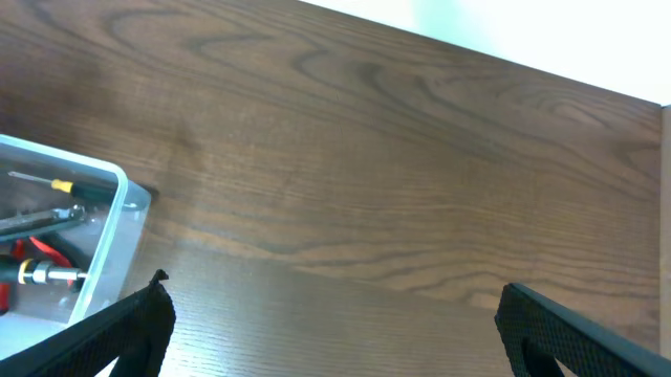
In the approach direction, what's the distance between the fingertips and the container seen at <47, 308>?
20.1 centimeters
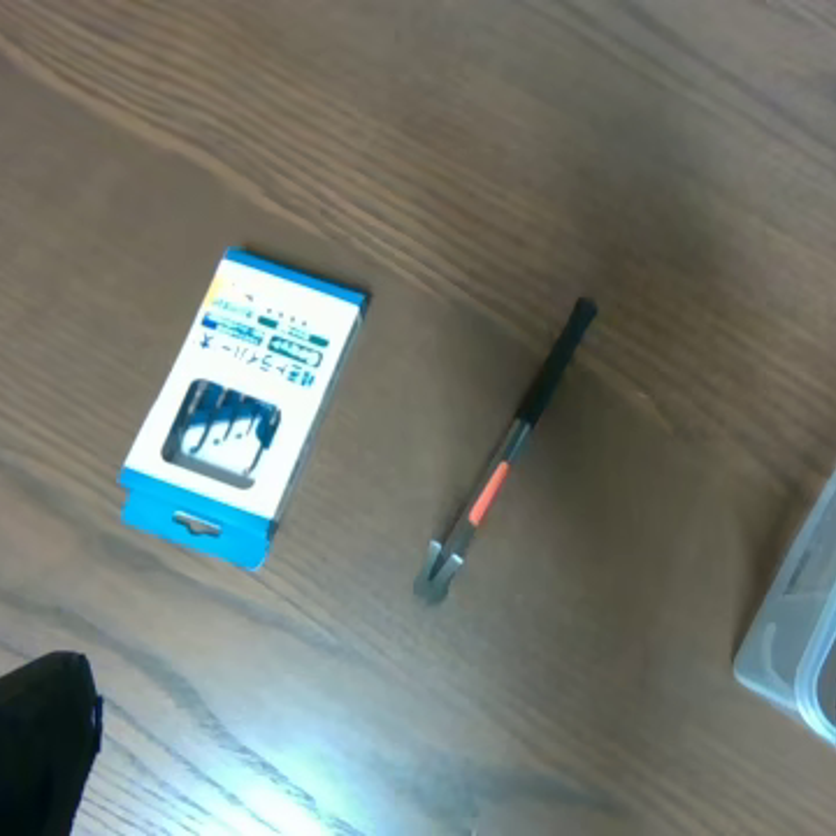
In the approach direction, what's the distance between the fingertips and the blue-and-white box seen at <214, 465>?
25.2 centimeters
